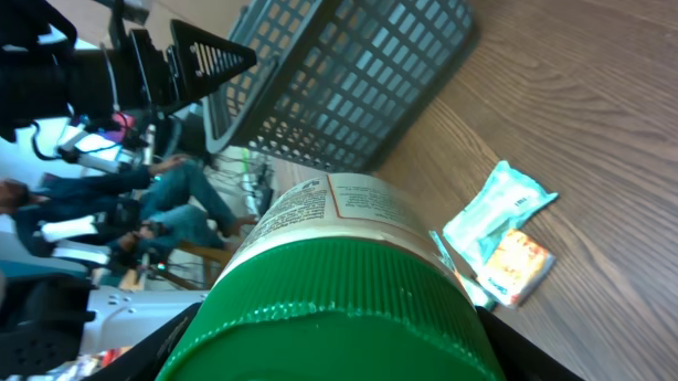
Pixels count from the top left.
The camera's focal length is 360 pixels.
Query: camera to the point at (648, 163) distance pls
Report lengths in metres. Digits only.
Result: 0.354
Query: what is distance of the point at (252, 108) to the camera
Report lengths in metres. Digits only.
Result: 0.470
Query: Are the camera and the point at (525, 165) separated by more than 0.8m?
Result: no
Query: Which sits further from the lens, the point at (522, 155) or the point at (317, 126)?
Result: point at (317, 126)
